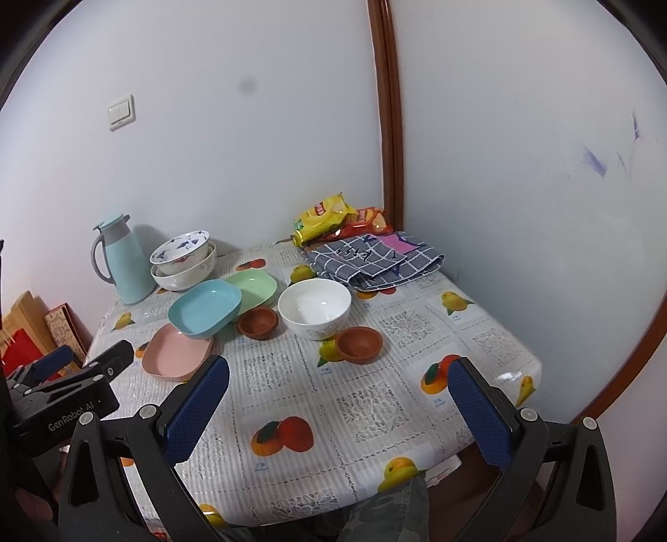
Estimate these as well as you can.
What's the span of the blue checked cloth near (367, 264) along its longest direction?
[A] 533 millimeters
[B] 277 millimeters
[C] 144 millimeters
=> B
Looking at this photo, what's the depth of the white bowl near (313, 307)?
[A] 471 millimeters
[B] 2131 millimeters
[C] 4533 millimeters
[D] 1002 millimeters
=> A
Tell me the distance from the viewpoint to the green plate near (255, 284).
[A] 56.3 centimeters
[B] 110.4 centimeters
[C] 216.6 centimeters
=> A
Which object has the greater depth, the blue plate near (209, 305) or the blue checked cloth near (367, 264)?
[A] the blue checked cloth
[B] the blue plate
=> A
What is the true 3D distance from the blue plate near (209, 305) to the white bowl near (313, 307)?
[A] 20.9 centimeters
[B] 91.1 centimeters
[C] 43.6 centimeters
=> A
